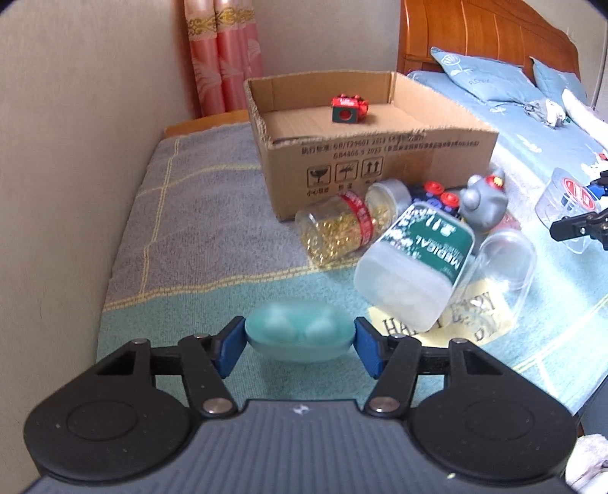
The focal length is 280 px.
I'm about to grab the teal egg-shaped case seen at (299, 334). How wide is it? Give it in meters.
Around 0.032 m across.
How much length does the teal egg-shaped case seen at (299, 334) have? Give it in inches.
around 2.1 in
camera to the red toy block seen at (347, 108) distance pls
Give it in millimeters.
Maybe 343 mm.
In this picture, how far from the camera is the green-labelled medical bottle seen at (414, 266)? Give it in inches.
Estimated at 6.5 in.
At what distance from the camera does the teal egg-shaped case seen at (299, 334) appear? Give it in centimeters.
Somewhere near 12.7 cm.
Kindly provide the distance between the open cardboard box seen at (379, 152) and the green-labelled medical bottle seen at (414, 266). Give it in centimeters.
Around 10.8 cm.
